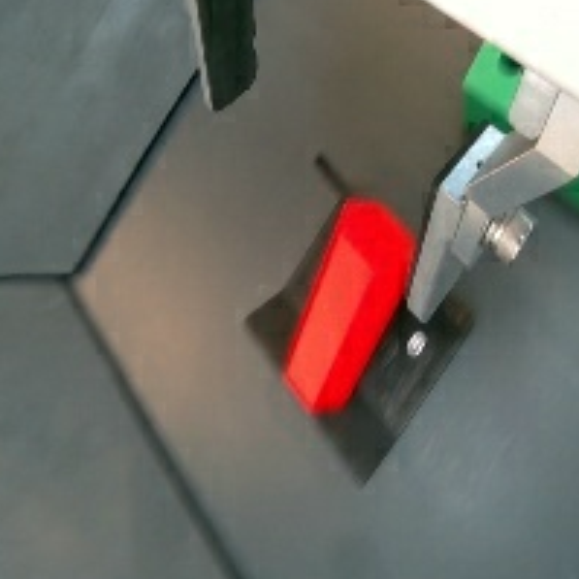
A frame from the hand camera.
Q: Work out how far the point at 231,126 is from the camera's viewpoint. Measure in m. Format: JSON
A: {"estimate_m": 0.397}
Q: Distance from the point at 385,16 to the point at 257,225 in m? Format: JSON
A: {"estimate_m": 0.164}
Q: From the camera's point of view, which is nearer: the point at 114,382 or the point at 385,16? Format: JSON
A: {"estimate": "point at 385,16"}
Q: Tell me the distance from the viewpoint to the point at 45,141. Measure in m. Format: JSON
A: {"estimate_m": 0.401}
